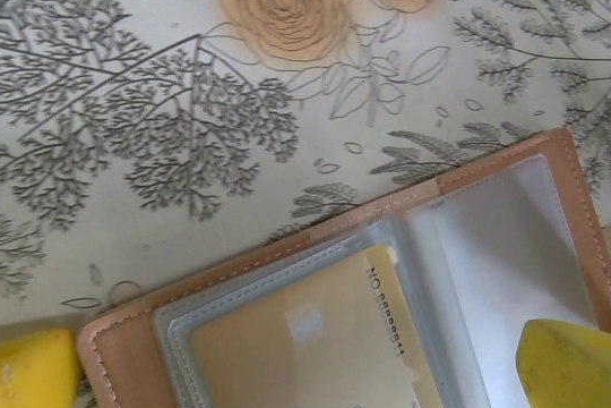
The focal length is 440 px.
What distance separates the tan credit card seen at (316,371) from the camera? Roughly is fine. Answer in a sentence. The estimated depth of the tan credit card seen at (316,371) from the camera is 10 cm.
